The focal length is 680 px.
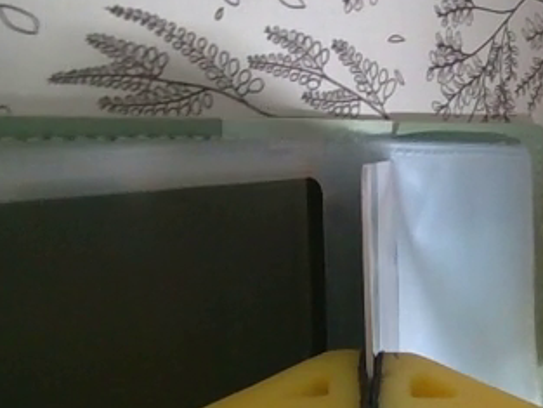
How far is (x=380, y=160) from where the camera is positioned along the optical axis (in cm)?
12.6

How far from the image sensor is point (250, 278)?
10.3cm

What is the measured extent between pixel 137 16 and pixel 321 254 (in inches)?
1.86

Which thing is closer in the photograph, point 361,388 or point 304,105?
point 361,388

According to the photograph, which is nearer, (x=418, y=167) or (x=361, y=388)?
(x=361, y=388)

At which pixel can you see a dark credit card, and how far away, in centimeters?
(143,327), 9.3 centimeters

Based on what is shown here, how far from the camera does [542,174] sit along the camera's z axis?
0.172 m

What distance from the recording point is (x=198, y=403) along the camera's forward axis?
0.320 ft

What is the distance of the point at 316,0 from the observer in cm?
12.5

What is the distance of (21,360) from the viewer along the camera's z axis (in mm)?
84

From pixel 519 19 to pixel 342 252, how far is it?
3.67 inches

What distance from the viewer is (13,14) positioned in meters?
0.093

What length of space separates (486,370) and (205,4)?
0.319ft

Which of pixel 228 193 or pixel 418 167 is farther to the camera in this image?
pixel 418 167

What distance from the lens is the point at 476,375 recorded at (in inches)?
5.70

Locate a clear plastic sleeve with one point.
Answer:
[464,259]

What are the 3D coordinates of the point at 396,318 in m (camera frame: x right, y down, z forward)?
(0.024, 0.022, 0.129)

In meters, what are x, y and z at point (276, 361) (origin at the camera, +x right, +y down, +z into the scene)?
(0.001, 0.024, 0.105)
